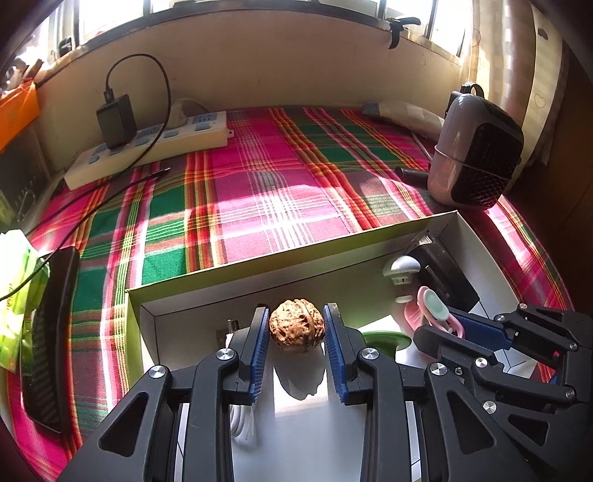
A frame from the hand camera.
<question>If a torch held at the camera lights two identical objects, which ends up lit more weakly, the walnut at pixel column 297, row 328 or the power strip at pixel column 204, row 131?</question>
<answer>the power strip</answer>
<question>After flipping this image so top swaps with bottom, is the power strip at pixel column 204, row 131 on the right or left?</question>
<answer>left</answer>
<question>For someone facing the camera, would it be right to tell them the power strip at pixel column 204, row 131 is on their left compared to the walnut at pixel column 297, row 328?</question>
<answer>no</answer>
